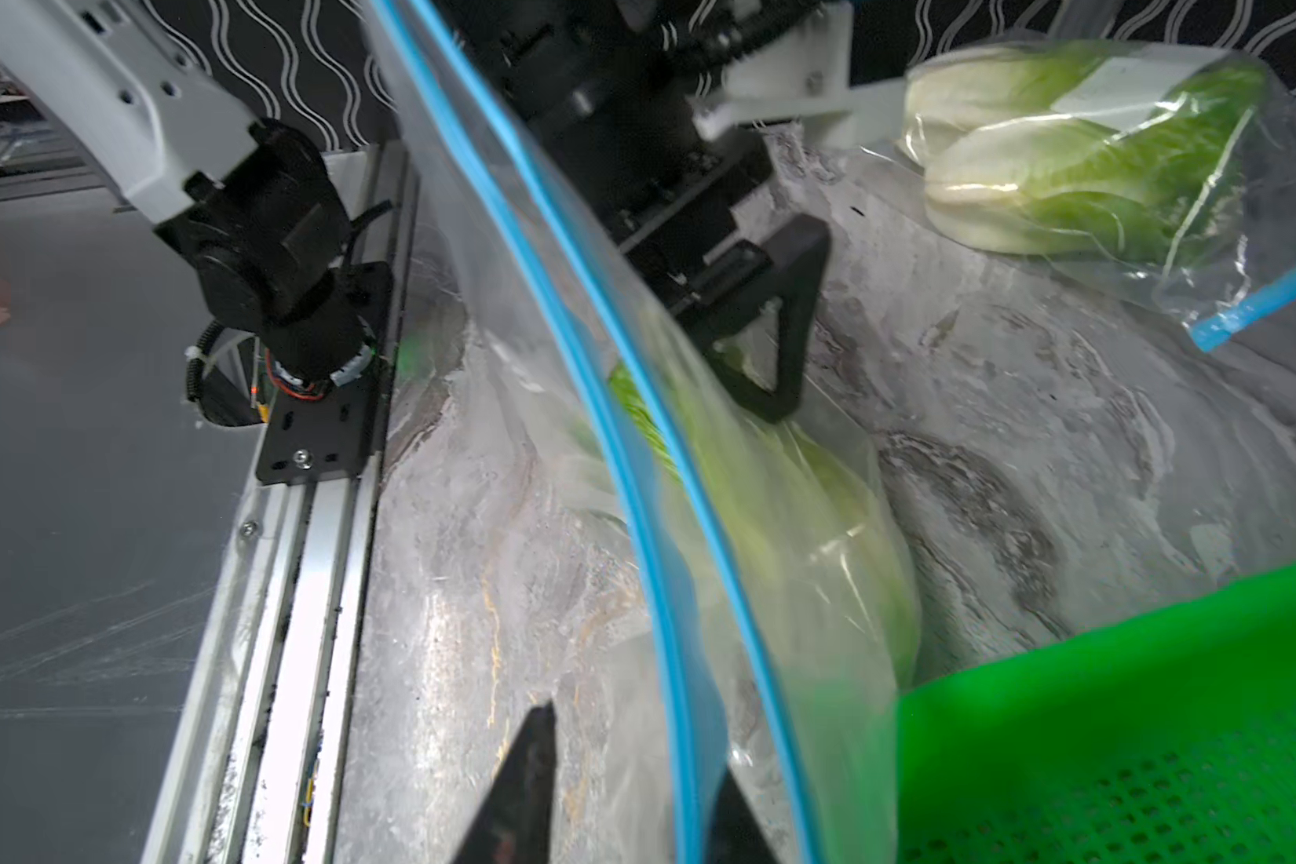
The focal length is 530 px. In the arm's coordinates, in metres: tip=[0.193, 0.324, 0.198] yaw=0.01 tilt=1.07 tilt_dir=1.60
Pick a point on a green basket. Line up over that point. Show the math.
Green basket: pixel (1154, 768)
Where the gripper would land: (627, 798)
Error right in the picture ≈ 0.245 m
Error up in the picture ≈ 0.013 m
Picture right, in the arm's axes = (cos(yaw), sin(yaw)) = (cos(0.01), sin(0.01)) = (1.000, 0.010)
Picture up, in the arm's axes = (-sin(yaw), cos(yaw)) = (-0.010, 1.000)
Move = error right * picture right + error up * picture up = 0.245 * (1.000, 0.010) + 0.013 * (-0.010, 1.000) = (0.245, 0.015) m
Goal = tip + move = (0.193, 0.324) + (0.245, 0.015) = (0.438, 0.339) m
Distance to move = sqrt(0.245^2 + 0.015^2) = 0.245 m
Lined up to begin with (within 0.02 m)? 0.245 >= 0.02, so no
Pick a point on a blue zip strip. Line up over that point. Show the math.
Blue zip strip: pixel (1212, 330)
Where the gripper would land: (627, 798)
Error right in the picture ≈ 0.332 m
Error up in the picture ≈ 0.208 m
Picture right, in the arm's axes = (cos(yaw), sin(yaw)) = (cos(0.01), sin(0.01)) = (1.000, 0.010)
Picture up, in the arm's axes = (-sin(yaw), cos(yaw)) = (-0.010, 1.000)
Move = error right * picture right + error up * picture up = 0.332 * (1.000, 0.010) + 0.208 * (-0.010, 1.000) = (0.330, 0.211) m
Goal = tip + move = (0.193, 0.324) + (0.330, 0.211) = (0.523, 0.535) m
Distance to move = sqrt(0.330^2 + 0.211^2) = 0.392 m
Lined up to begin with (within 0.02 m)? 0.392 >= 0.02, so no
